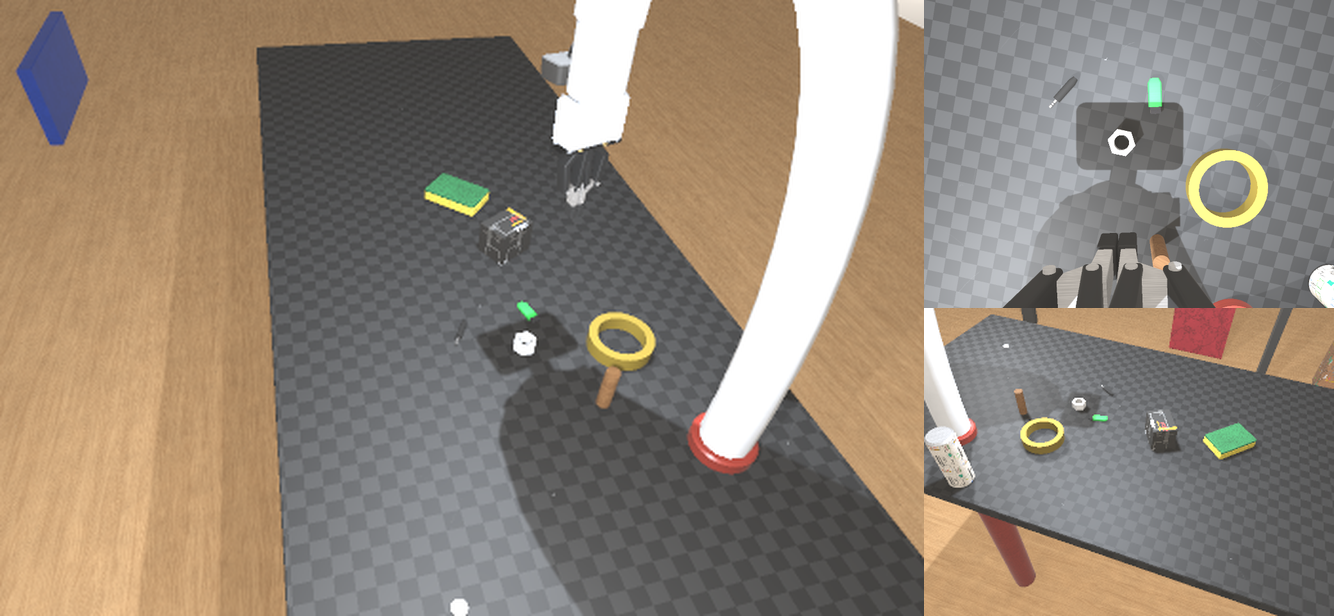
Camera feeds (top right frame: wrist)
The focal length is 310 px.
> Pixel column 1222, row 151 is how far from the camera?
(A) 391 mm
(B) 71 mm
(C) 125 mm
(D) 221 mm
(A)
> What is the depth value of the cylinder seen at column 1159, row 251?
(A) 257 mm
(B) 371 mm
(B)
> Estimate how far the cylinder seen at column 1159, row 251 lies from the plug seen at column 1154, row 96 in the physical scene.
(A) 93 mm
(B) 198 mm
(B)
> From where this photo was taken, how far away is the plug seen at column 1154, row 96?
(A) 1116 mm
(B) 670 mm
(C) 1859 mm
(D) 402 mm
(D)
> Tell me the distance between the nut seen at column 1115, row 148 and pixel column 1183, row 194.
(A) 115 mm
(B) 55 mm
(A)
